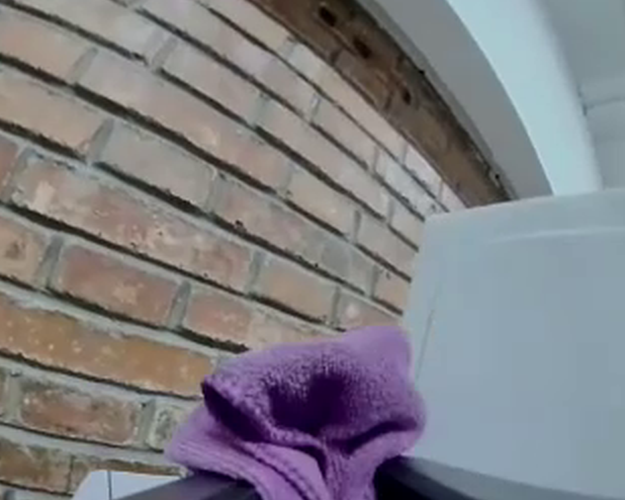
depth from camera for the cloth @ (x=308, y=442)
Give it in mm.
I'd say 72 mm.

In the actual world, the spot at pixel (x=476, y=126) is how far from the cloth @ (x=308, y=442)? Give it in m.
Around 0.706 m.

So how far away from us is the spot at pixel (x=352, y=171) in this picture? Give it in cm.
Depth: 43.6 cm.

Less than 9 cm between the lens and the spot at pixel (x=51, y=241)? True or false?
false

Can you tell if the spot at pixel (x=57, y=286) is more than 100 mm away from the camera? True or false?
true

